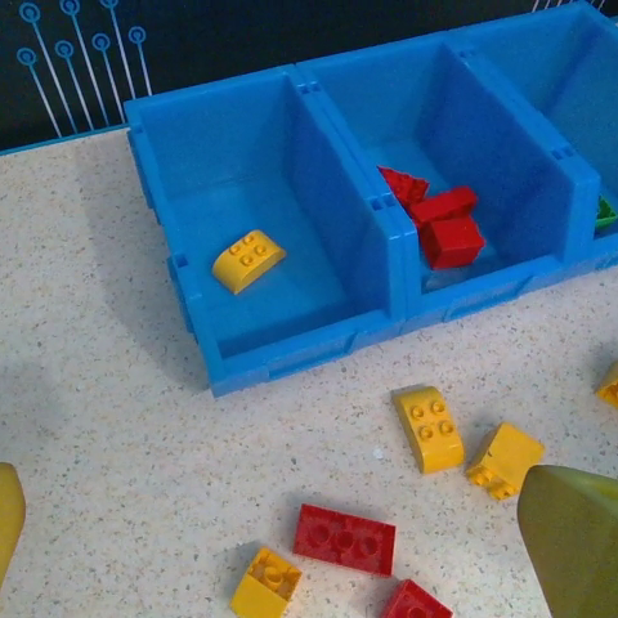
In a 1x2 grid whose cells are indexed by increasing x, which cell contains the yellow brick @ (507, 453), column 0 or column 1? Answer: Column 1.
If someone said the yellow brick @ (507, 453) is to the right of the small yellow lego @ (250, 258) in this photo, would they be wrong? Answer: No.
